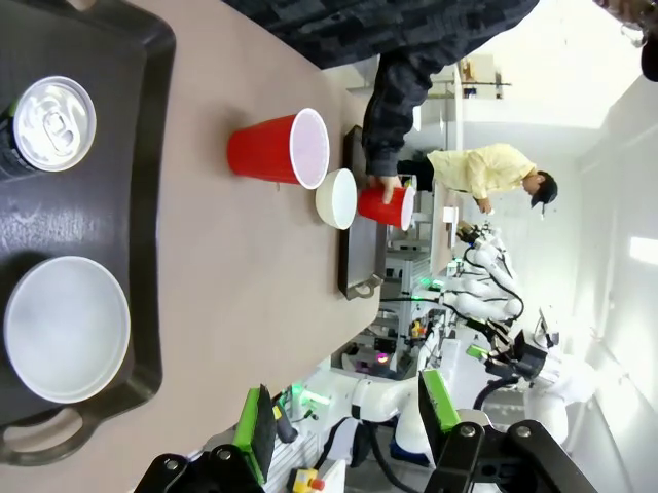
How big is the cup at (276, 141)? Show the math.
Actual size ≈ 12.5 cm
Edges: (234, 134), (329, 152)
Size in the image = √((329 − 234)² + (152 − 134)²) = 97 px
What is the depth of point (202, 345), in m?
0.441
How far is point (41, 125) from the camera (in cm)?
14.3
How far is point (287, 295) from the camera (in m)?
0.624
